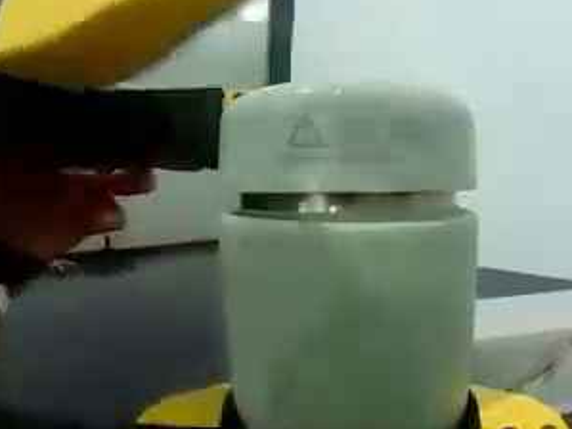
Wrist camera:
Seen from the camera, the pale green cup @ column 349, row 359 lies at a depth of 0.069 m.
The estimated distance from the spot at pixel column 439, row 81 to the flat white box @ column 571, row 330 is 0.568 m.
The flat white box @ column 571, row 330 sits 0.184 m from the camera.
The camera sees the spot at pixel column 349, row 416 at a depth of 0.071 m.
